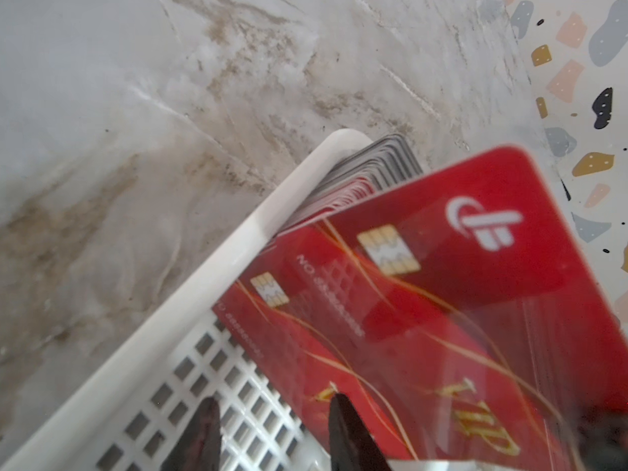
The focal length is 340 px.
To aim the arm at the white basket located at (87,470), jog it 4.9cm to the left and 0.5cm down.
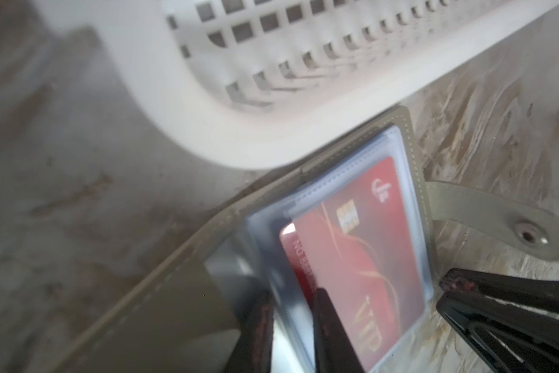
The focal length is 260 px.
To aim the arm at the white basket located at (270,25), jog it 0.7cm to the left and 8.5cm up.
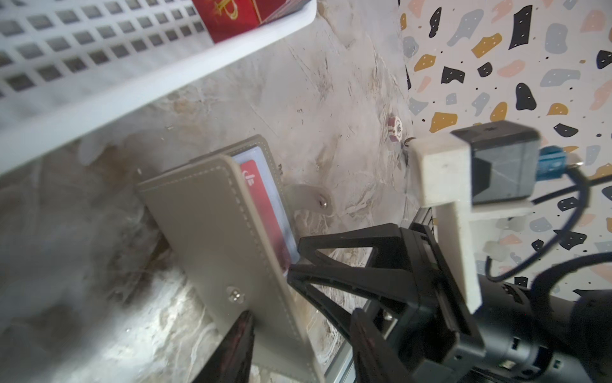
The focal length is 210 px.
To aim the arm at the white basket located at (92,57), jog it 9.5cm to the left and 9.8cm up.
